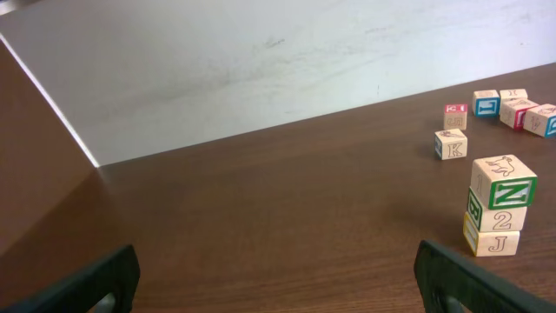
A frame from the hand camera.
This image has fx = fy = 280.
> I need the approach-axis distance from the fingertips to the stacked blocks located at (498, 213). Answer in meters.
around 0.113m
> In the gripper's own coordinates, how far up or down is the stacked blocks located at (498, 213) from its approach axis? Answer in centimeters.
down: 6.8cm
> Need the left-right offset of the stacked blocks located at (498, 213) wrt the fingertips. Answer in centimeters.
right: 17.8cm
